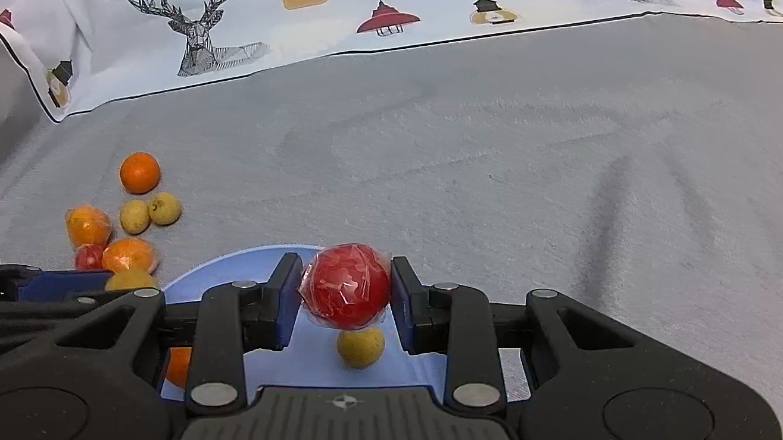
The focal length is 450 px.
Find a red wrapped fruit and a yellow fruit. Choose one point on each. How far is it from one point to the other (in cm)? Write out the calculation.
Red wrapped fruit: at (346, 286), depth ~ 13.0 cm
Yellow fruit: at (360, 346), depth ~ 22.1 cm
Gap in the image plane ~ 6.1 cm
Depth gap = 22.1 - 13.0 = 9.1 cm
Total distance = sqrt(gap in the image plane**2 + depth gap**2) = sqrt(6.1**2 + 9.1**2) = 11.0 cm
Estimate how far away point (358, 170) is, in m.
0.357
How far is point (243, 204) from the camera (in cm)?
34.9
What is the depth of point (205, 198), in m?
0.359
